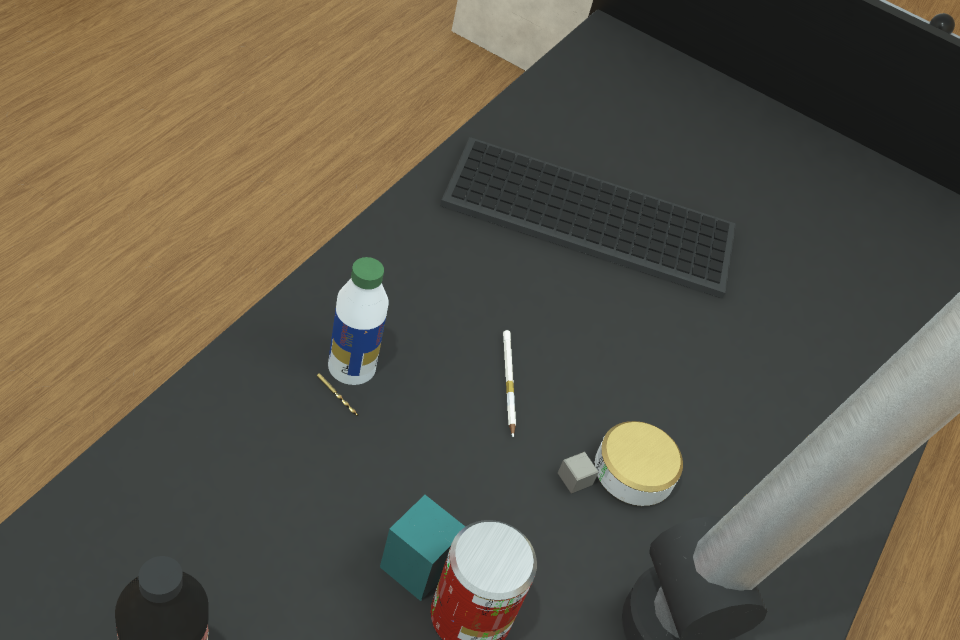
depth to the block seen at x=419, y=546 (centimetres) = 96
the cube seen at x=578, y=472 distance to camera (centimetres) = 110
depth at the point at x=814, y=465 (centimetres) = 83
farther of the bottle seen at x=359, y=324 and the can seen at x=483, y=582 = bottle
